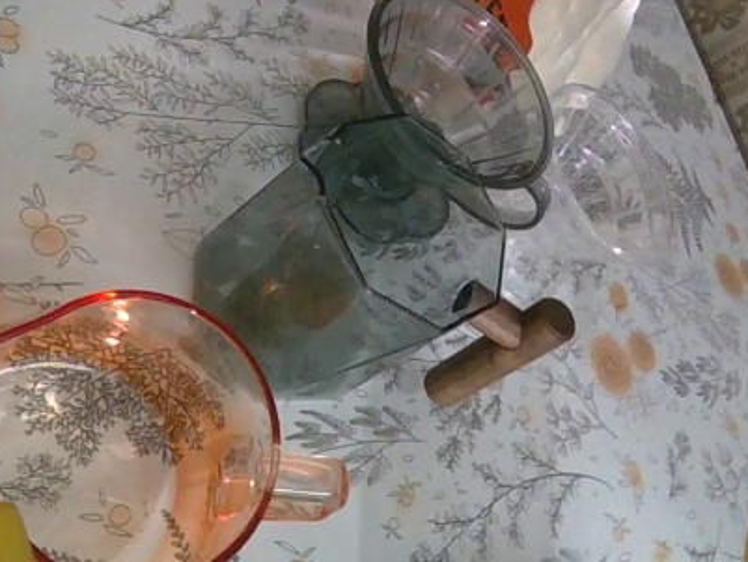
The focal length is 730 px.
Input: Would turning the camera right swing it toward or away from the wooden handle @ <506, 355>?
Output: toward
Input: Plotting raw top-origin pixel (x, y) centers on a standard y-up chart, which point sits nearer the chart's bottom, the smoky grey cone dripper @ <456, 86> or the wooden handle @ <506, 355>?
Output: the smoky grey cone dripper
